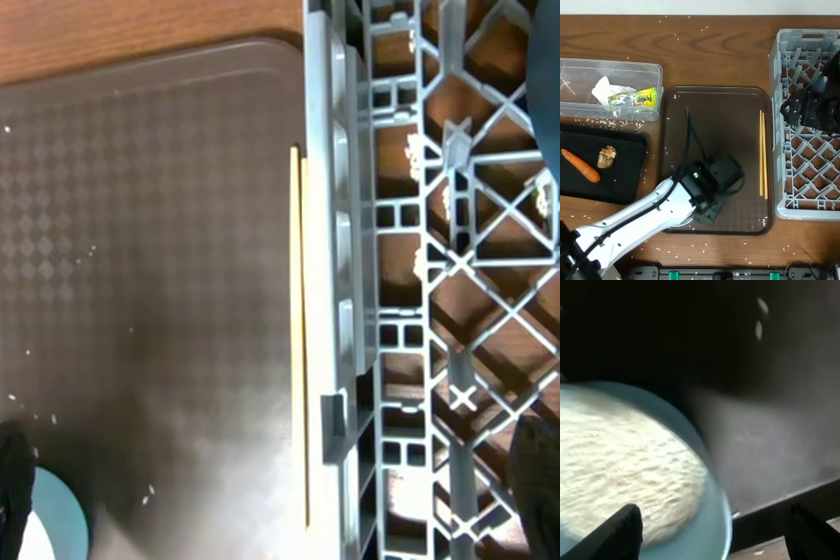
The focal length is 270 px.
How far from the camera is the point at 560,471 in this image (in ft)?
0.475

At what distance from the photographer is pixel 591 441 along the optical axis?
138 millimetres

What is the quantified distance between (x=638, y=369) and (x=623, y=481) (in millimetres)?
60

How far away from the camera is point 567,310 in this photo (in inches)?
4.81

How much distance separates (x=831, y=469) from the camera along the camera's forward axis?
0.473 ft

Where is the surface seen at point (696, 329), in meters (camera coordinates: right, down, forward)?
(-0.002, -0.040, 0.121)

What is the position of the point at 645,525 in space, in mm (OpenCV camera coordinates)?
(-30, 59, 154)

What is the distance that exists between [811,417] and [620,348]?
0.097m

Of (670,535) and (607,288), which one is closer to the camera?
(607,288)

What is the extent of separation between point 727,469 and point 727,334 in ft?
0.231

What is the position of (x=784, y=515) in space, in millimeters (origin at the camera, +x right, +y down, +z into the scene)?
(48, 54, 153)

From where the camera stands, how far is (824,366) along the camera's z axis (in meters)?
0.123

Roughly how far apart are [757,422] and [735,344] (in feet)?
0.131

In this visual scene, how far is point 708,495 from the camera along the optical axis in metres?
0.141

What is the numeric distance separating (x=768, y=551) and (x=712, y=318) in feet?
0.472

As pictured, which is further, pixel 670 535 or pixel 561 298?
pixel 670 535

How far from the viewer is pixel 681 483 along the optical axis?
14.4 centimetres

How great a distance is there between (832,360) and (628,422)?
9.9 cm

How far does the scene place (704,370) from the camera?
128 mm

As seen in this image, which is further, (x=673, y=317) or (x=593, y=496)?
(x=593, y=496)

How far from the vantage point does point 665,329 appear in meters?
0.122
